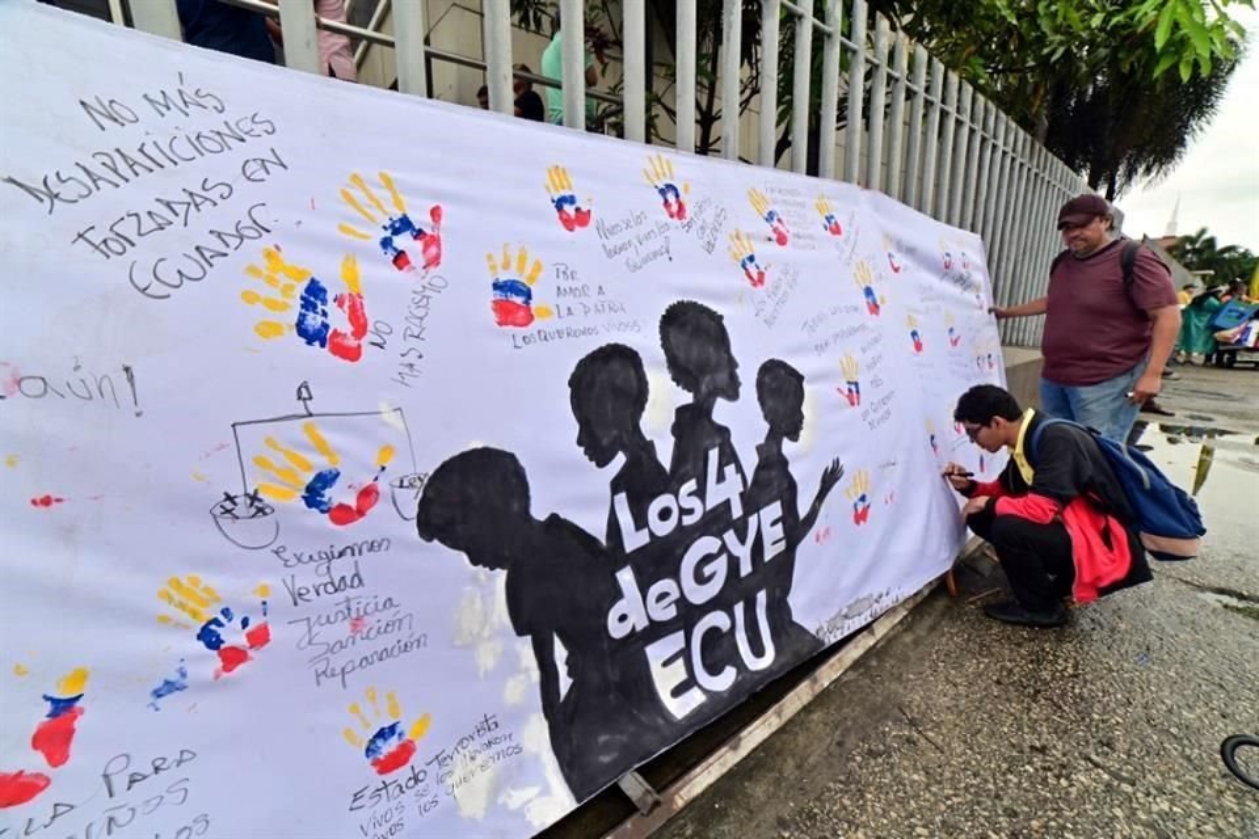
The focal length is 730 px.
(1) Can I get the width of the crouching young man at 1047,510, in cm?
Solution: The crouching young man at 1047,510 is approximately 40.8 centimeters in width.
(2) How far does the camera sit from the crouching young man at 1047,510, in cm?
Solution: The camera is separated from the crouching young man at 1047,510 by 210.7 centimeters.
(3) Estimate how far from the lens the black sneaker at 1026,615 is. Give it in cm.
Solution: Relative to the camera, the black sneaker at 1026,615 sits at a depth of 221.9 centimeters.
